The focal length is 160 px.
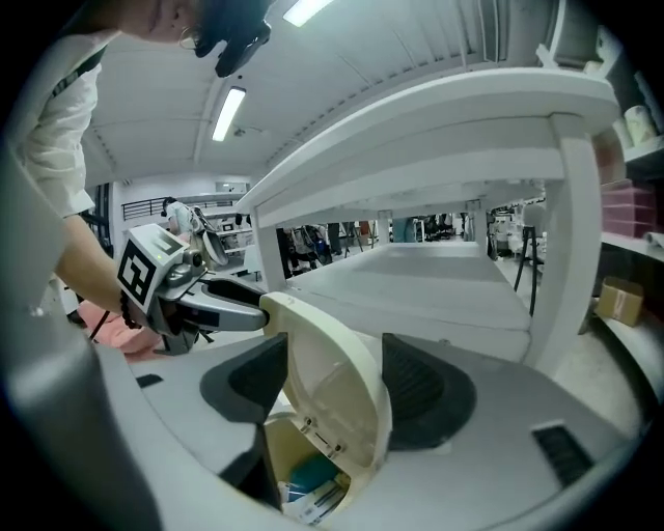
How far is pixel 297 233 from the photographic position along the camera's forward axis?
3095 millimetres

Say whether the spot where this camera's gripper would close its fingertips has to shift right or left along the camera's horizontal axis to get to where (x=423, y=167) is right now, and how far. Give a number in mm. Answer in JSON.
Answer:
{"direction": "right", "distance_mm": 84}

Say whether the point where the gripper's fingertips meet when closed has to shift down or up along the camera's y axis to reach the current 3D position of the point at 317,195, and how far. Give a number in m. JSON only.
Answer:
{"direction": "up", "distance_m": 0.136}

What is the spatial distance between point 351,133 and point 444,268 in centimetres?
34.2

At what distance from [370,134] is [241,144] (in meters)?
4.261

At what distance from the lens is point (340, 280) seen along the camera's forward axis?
1.147 ft

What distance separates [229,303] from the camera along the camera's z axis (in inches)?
6.10

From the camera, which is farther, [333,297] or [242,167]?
[242,167]

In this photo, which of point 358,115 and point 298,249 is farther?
point 298,249

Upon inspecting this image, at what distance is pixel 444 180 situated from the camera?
109mm

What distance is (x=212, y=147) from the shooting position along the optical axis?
2.522 m

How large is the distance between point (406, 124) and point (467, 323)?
0.698 feet

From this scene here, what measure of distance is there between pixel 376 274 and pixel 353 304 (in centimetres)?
13.3

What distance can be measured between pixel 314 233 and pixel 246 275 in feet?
6.017

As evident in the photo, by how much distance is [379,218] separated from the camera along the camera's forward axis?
0.849m

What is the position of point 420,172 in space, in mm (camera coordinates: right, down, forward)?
(75, -75, 118)

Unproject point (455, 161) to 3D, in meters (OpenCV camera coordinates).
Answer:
(0.098, -0.079, 0.097)

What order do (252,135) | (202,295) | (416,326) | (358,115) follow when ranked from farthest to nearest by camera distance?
(252,135), (416,326), (202,295), (358,115)

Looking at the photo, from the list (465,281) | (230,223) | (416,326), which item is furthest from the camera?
(230,223)

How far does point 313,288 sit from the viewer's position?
12.72 inches

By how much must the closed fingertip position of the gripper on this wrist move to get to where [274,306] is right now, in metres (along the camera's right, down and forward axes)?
(-0.056, -0.003, 0.048)

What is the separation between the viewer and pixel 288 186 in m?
0.223

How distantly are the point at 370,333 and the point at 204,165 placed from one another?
4.931 m

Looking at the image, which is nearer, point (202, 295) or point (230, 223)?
point (202, 295)

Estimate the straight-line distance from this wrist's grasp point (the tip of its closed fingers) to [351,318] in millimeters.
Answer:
155

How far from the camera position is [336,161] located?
6.32 inches

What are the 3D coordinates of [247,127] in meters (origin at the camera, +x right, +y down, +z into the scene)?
(-1.692, -2.545, 2.266)
